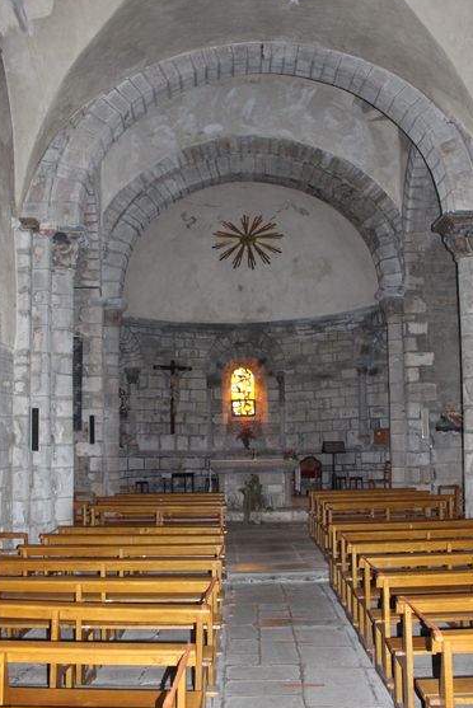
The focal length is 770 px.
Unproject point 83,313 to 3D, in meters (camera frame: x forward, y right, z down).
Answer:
(16.46, -3.25, -0.86)

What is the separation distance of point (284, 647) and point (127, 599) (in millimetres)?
1556

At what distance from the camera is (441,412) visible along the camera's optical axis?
15.5 metres

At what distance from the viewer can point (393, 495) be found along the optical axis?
38.5ft

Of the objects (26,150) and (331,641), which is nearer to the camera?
(331,641)

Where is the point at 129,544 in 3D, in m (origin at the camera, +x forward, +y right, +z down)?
(7.44, -1.03, 1.83)

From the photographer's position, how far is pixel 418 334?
15.8 metres

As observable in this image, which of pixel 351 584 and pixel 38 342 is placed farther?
pixel 38 342

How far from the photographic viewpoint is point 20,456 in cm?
1034

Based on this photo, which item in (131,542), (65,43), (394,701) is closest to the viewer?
(394,701)

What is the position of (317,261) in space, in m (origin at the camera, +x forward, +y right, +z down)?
(21.47, 2.24, -2.58)

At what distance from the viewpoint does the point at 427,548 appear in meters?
6.99

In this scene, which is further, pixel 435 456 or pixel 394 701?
pixel 435 456

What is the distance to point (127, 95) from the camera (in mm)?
11923

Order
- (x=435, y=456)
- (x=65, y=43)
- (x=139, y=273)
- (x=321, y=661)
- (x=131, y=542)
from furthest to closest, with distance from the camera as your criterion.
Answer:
(x=139, y=273), (x=435, y=456), (x=65, y=43), (x=131, y=542), (x=321, y=661)

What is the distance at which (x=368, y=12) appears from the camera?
10.8 meters

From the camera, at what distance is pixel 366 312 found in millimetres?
20385

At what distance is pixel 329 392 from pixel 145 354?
5.22 metres

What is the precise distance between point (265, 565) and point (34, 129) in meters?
6.81

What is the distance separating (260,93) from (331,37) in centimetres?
440

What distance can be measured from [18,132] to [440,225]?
6.12 meters

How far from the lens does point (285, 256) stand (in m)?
21.8

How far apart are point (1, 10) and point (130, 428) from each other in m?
13.0
